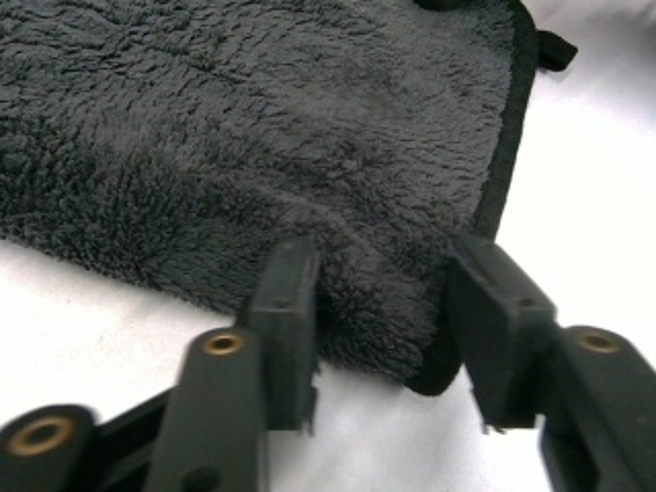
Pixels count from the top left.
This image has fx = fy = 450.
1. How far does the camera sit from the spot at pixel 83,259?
Around 9.4 cm.
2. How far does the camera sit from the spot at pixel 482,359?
Around 7.8 cm.
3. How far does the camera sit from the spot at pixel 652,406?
Around 5.3 cm.
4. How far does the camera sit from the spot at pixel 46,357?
Around 10.2 cm.
